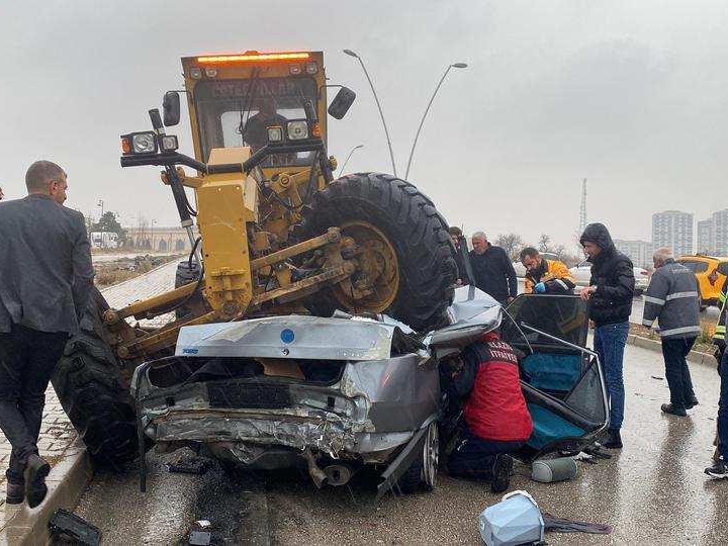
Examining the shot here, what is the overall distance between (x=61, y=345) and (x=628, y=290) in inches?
184

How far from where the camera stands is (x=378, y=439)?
3991 millimetres

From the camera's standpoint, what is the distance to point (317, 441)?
3.92 m

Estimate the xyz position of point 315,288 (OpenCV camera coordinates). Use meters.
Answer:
(-0.35, 0.11, 5.05)

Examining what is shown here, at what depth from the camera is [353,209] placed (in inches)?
198

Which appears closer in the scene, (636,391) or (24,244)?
(24,244)

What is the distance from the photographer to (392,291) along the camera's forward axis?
201 inches

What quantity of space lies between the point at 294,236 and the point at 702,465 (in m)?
3.80

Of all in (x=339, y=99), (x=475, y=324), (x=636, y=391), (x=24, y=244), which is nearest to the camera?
(x=24, y=244)

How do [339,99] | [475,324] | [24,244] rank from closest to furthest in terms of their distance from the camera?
1. [24,244]
2. [475,324]
3. [339,99]

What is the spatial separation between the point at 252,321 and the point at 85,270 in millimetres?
1048

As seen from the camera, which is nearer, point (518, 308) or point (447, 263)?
point (447, 263)

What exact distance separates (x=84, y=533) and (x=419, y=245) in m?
2.72

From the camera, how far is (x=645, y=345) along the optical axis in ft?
40.3

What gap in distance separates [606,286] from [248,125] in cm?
383

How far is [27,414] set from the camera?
13.7 ft

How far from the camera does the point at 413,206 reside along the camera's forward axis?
4.83 m

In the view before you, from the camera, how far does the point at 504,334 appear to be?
20.1 ft

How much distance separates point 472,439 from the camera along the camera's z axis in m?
4.97

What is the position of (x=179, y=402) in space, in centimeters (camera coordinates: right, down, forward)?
(-114, 80, 428)

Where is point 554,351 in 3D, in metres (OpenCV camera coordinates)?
(1.64, 0.68, 5.90)

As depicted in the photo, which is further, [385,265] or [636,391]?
[636,391]

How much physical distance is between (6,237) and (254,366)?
64.2 inches
